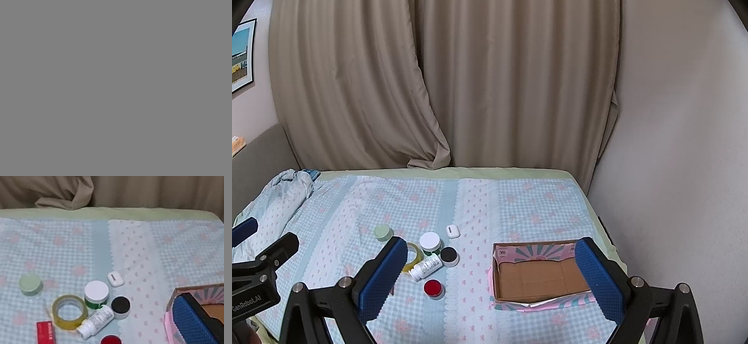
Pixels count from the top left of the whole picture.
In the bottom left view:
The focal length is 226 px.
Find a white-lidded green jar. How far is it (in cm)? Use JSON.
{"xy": [97, 293], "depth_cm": 67.2}
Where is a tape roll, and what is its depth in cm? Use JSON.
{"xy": [69, 311], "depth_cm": 68.5}
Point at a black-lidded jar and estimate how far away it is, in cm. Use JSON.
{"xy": [120, 306], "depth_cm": 65.4}
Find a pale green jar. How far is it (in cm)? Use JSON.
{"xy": [31, 284], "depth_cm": 74.1}
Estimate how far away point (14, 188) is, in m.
1.000
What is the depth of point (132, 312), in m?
0.672
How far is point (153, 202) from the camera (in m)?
1.076
